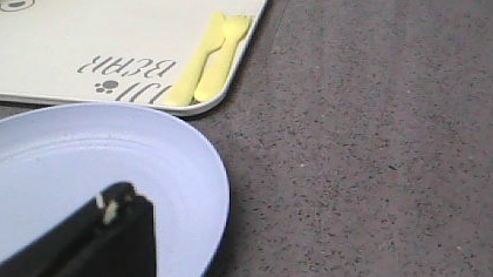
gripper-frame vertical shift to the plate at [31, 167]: down 0.150 m
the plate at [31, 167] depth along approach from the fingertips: 0.269 m
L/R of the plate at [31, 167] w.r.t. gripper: left
